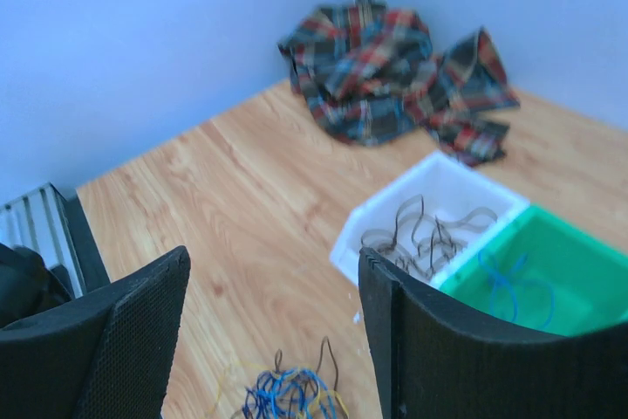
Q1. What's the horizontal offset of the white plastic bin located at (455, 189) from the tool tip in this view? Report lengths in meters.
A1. 0.205 to the right

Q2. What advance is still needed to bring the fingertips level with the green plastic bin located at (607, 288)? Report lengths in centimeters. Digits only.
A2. 8.9

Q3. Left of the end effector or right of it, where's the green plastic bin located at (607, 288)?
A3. right

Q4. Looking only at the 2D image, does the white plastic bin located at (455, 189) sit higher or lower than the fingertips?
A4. higher

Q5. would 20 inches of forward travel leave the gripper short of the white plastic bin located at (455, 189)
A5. nope

